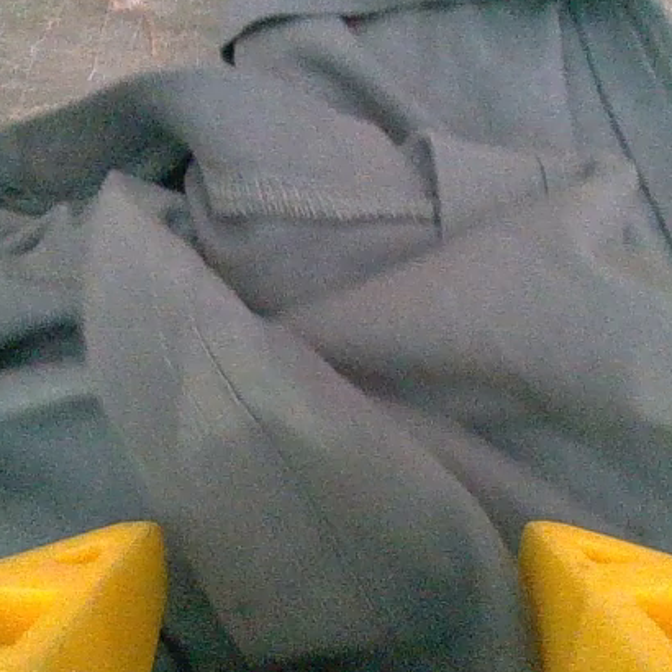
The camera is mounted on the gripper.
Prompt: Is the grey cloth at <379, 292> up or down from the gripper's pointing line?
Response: Up.

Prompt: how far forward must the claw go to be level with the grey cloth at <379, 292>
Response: 38 millimetres.

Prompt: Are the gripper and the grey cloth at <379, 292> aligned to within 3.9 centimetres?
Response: Yes.

